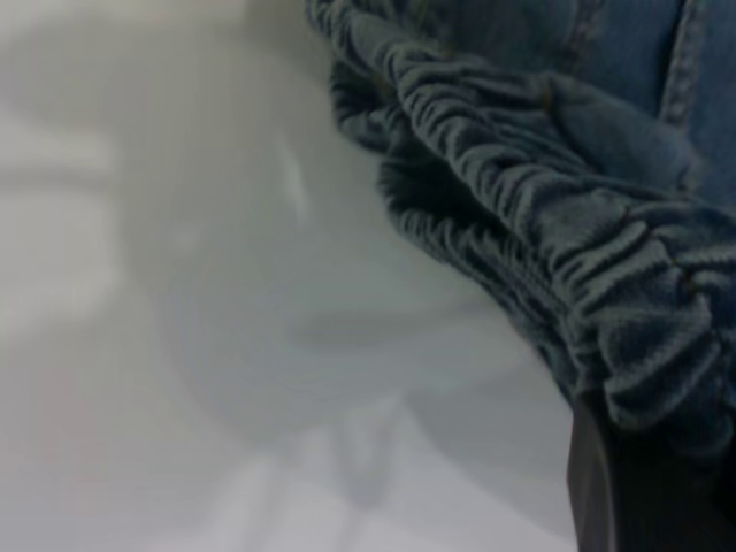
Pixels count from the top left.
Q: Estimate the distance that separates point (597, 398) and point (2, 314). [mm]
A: Roughly 133 millimeters in a straight line.
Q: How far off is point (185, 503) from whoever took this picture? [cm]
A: 18 centimeters.
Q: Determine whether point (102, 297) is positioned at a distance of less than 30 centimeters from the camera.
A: Yes.
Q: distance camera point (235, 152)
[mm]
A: Point (235, 152) sits about 183 millimeters away.
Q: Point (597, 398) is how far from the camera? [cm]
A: The camera is 11 centimeters from point (597, 398).
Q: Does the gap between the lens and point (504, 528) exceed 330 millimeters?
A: No.
